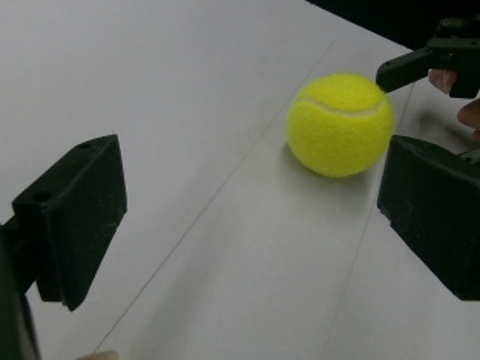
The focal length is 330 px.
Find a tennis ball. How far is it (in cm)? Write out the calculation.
Pixel: (341, 117)
Edge pixels: (287, 125), (393, 125)
Size in pixels = 393 - 287 = 106 px
Physical size ≈ 6.3 cm
Depth = focal length * physical size / size in pixels = 330 * 6.3 / 106 = 19.6 cm
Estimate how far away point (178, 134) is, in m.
0.228
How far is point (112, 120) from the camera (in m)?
0.222
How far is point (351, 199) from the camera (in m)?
0.229
